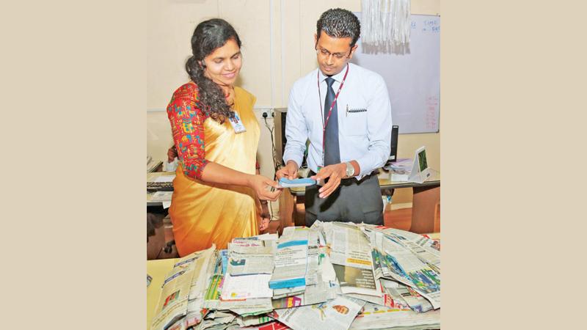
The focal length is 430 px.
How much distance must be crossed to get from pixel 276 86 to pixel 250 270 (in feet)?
8.17

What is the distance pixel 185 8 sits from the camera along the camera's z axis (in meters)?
3.30

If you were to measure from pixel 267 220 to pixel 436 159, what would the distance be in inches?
96.0

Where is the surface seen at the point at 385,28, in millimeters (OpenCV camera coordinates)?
(810, -1197, 3771)

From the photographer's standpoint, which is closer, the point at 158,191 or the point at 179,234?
the point at 179,234

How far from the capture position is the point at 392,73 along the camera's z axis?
393 centimetres

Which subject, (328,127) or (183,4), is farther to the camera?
(183,4)

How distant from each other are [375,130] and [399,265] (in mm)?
909

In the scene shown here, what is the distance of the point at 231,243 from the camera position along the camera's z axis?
1.55m

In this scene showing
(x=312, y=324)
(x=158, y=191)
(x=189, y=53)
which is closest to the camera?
(x=312, y=324)

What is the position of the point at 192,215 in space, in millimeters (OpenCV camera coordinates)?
(-505, 255, 2146)

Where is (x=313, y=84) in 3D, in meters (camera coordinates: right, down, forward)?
(0.11, -0.42, 2.25)

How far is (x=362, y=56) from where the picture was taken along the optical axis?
3818 millimetres

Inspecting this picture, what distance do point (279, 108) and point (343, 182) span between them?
140 cm

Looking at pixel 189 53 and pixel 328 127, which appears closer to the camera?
pixel 328 127

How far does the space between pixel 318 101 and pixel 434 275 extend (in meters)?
1.13

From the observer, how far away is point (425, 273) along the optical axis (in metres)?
1.40

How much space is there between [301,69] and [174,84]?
1.07 metres

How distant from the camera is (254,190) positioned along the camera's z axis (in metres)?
2.08

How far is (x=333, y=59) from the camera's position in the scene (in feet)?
6.67

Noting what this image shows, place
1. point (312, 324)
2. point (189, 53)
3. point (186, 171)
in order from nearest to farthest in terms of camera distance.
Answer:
point (312, 324) < point (186, 171) < point (189, 53)

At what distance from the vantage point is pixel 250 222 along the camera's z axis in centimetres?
222

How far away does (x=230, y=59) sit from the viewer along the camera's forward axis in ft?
6.43
